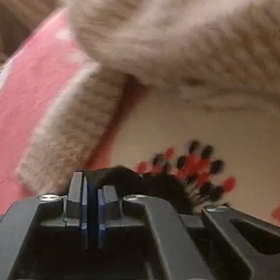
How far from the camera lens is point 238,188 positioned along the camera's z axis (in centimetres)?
20.6

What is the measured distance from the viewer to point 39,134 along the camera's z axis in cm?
36.9

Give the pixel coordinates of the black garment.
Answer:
(125, 177)

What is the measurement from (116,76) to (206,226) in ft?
0.790

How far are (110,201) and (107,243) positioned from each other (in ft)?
0.040

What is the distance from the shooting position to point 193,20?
0.181 m

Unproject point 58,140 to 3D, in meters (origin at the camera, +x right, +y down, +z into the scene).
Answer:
(-0.078, 0.000, 0.345)

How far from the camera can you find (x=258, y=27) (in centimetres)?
14.2

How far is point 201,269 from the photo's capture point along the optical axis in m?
0.067

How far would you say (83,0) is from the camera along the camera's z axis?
0.307 meters

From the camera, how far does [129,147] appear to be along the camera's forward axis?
0.301 metres

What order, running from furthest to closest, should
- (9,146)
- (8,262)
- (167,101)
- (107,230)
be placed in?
(9,146) > (167,101) > (107,230) > (8,262)

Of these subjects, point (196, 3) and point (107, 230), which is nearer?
point (107, 230)

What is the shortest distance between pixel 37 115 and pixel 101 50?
22.7 cm

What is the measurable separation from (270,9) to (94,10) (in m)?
0.193

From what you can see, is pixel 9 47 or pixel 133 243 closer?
pixel 133 243

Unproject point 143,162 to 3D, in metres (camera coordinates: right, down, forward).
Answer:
(0.003, 0.017, 0.281)

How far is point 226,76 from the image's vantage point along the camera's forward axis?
0.189 meters
